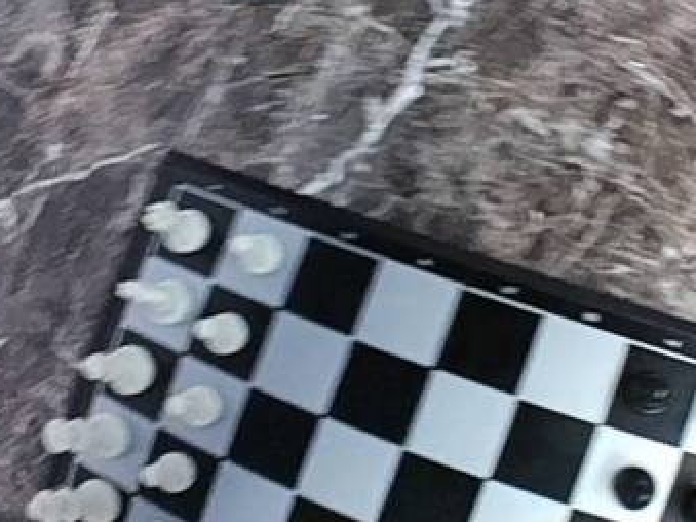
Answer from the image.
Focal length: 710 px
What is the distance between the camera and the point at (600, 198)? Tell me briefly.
Somewhere near 10.5 inches.
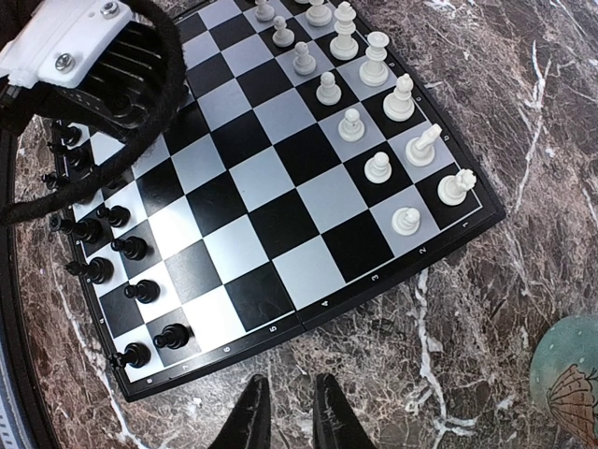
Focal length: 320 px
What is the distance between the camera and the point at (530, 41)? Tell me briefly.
Somewhere near 7.8 inches.
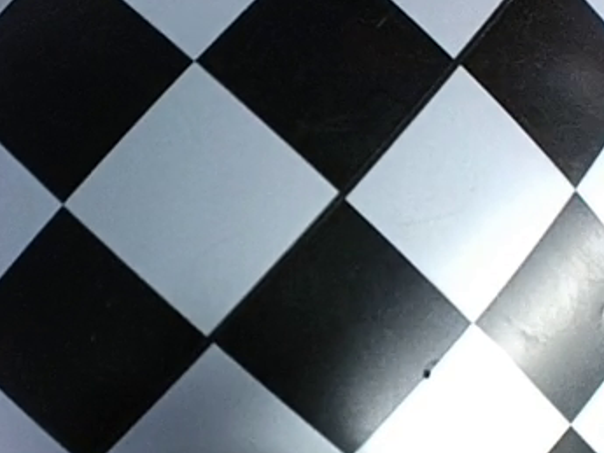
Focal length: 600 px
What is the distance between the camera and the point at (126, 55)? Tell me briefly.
Somewhere near 3.6 inches.
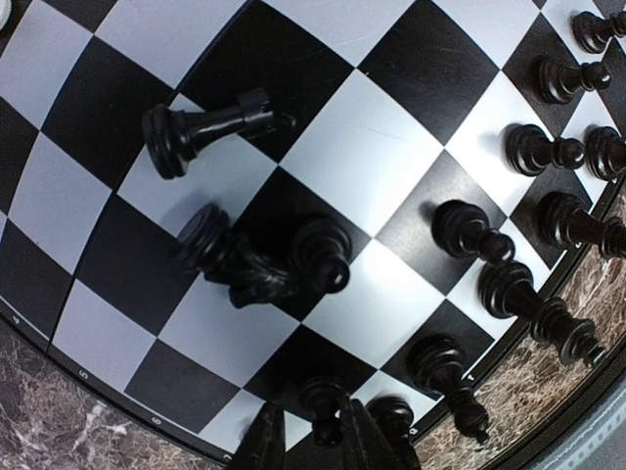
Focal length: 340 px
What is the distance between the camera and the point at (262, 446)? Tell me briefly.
Somewhere near 2.6 inches.
